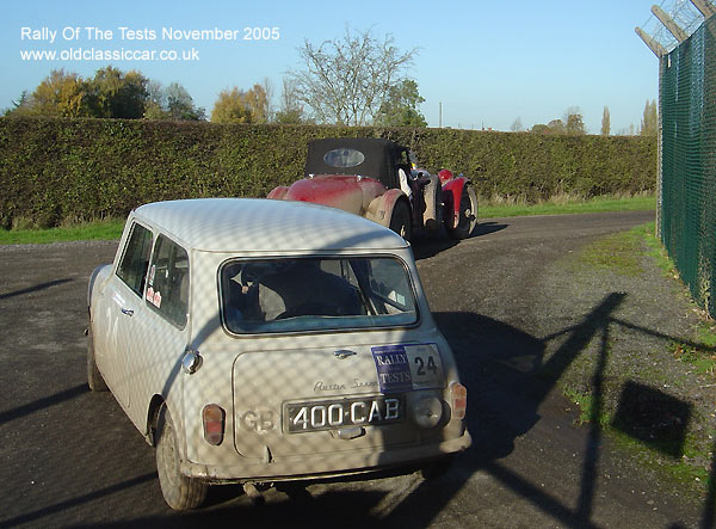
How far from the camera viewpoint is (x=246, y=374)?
4035 millimetres

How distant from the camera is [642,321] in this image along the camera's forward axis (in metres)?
8.41

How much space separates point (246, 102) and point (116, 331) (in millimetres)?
75124

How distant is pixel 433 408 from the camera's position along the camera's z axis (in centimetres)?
433

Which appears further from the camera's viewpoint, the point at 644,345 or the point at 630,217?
the point at 630,217

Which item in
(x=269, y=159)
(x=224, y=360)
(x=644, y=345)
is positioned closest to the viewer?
(x=224, y=360)

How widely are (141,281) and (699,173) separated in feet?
20.8

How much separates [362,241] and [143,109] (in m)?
45.3

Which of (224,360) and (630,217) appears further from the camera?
(630,217)

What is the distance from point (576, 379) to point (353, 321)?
3.07 metres

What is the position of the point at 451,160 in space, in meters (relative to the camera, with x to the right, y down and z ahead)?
(2.88, -3.19, 24.25)

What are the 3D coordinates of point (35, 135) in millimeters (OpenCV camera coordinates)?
(-7031, -2807, 17172)

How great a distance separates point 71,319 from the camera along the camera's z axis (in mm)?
9094

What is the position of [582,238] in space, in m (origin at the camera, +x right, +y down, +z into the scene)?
(4.47, -0.52, 15.66)

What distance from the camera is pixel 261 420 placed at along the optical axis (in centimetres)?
402

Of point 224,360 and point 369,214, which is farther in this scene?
point 369,214

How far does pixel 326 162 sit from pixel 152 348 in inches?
387

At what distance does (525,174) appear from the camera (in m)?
26.1

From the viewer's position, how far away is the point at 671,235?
39.3ft

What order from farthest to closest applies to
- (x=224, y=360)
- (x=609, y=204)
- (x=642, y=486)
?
(x=609, y=204)
(x=642, y=486)
(x=224, y=360)

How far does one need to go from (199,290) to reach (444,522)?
183cm

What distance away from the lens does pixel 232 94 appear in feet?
234

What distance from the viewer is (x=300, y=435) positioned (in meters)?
4.06
